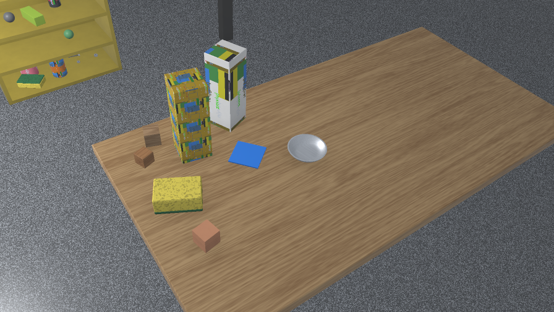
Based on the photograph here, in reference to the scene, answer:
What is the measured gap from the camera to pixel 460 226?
1.69 meters

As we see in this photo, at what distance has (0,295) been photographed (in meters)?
1.40

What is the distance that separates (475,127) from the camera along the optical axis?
116.4 cm

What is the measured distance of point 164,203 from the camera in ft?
2.92

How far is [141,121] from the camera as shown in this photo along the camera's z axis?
2.00 meters

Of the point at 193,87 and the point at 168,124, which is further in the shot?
the point at 168,124

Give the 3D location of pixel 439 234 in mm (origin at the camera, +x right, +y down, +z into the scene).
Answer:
(596, 286, 1664)

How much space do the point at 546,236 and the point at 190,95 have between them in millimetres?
1468

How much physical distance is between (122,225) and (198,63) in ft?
3.41

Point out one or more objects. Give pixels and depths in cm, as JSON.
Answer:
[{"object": "bowl", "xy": [306, 148], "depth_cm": 106.7}, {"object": "sponge", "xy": [177, 195], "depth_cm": 89.8}, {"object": "tile", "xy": [247, 155], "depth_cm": 104.2}, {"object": "box", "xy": [189, 114], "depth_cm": 92.6}]

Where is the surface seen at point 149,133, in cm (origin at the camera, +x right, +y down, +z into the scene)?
(-28.7, -5.1, 102.6)

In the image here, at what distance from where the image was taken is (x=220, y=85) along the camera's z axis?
3.323 feet

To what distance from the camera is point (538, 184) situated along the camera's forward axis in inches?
73.76

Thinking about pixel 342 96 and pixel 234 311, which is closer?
pixel 234 311

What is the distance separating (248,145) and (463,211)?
1066 millimetres

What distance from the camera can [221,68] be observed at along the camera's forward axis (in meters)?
0.98

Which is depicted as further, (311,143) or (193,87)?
(311,143)

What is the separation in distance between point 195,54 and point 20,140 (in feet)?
3.08
